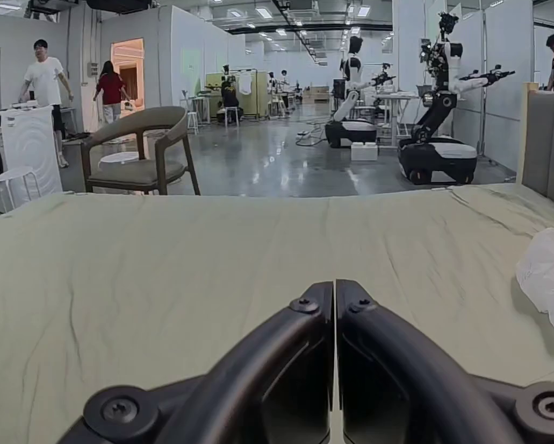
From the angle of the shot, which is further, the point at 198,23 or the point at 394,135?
the point at 198,23

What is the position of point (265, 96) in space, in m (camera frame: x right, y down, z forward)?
(-0.340, -2.957, 6.876)

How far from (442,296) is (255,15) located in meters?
8.20

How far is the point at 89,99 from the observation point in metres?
6.33

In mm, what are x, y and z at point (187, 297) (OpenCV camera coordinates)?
(-167, 142, 554)

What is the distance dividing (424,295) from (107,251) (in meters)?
0.71

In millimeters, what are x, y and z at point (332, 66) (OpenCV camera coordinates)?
(1266, -3748, 6646)

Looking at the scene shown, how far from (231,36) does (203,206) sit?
7368 mm

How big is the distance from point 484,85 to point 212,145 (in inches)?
160.83

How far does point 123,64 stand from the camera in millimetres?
6435

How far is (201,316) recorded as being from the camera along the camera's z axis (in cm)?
50.7

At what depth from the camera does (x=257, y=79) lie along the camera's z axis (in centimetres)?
674.9

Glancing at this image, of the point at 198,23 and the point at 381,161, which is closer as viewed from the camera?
the point at 381,161

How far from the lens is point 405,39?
466.8 cm

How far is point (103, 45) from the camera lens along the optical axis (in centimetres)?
618.2

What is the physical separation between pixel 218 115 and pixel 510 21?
626.5cm

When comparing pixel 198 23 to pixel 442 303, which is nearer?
pixel 442 303

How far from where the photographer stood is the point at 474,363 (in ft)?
1.11

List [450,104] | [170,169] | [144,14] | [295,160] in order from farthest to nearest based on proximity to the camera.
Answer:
[144,14], [295,160], [450,104], [170,169]

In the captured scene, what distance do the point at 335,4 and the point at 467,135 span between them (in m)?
5.67

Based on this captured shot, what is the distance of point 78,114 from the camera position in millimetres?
6239

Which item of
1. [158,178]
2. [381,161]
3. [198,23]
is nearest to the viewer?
[158,178]

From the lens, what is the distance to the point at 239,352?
74 millimetres
